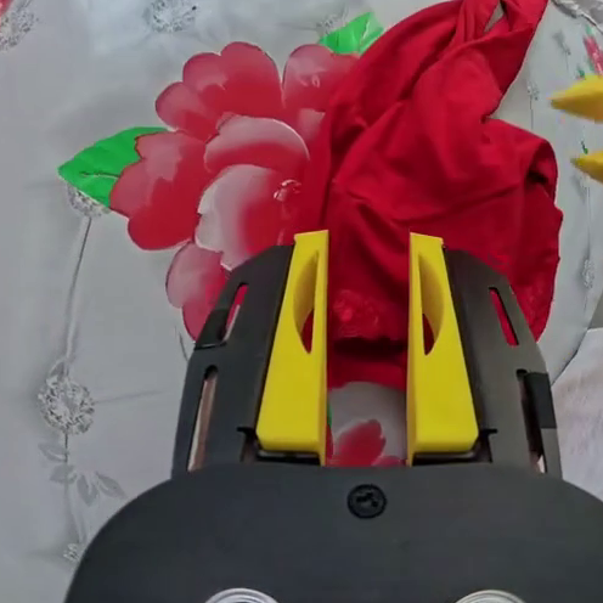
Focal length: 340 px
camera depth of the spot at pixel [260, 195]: 9in
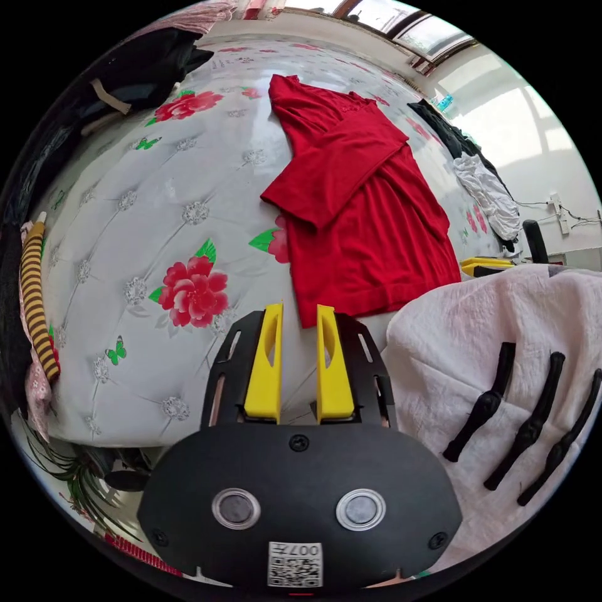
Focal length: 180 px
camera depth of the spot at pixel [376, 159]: 12in
